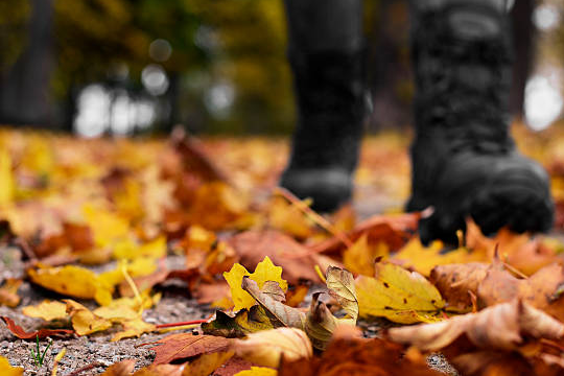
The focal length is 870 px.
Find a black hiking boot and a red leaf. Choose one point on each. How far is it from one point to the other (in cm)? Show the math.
Black hiking boot: at (470, 131), depth: about 108.8 cm
Red leaf: at (187, 347), depth: about 62.2 cm
Difference in the image plane: about 33.1 cm
Depth difference = 108.8 - 62.2 = 46.6 cm
Total distance = sqrt(difference in the image plane^2 + depth difference^2) = sqrt(33.1^2 + 46.6^2) = 57.2 cm
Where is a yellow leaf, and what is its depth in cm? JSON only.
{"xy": [398, 295], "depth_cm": 68.2}
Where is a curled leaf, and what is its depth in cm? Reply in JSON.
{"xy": [274, 347], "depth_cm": 55.3}
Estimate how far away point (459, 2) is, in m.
1.103
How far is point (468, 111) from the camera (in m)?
1.104
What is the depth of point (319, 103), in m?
1.446
